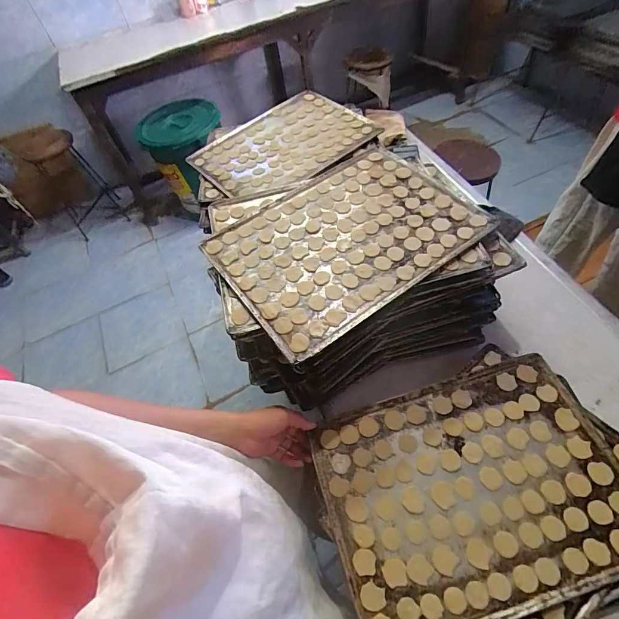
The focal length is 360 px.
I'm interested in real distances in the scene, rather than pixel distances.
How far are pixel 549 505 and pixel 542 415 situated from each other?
0.141m

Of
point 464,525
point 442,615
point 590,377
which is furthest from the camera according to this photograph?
point 590,377

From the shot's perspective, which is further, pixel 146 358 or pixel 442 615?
pixel 146 358

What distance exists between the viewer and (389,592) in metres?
0.482

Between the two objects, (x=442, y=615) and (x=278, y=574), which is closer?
(x=278, y=574)

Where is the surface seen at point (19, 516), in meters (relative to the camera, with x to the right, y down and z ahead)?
(-0.150, 0.107, 0.186)

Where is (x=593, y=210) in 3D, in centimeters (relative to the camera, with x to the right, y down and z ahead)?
(81.6, -28.4, 102.3)

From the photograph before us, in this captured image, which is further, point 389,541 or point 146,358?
point 146,358

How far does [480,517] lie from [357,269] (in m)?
0.428

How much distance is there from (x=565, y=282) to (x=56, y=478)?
2.983 ft

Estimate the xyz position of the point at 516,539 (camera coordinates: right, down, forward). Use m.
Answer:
(0.299, 0.333, 0.499)

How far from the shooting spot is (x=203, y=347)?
1.824 meters

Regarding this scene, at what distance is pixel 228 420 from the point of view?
52.9cm

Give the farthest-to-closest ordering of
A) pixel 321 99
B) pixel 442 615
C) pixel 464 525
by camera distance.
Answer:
pixel 321 99 → pixel 464 525 → pixel 442 615

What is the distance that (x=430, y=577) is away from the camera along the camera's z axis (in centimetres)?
48.5

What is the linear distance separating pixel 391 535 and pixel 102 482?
18.42 inches

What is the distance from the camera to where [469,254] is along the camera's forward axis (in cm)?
61.0

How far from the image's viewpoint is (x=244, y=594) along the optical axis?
0.953 feet

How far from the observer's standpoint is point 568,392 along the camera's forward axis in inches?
24.15

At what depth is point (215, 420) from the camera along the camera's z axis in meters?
0.525

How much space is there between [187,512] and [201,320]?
1.824 m

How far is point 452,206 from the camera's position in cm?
67.7
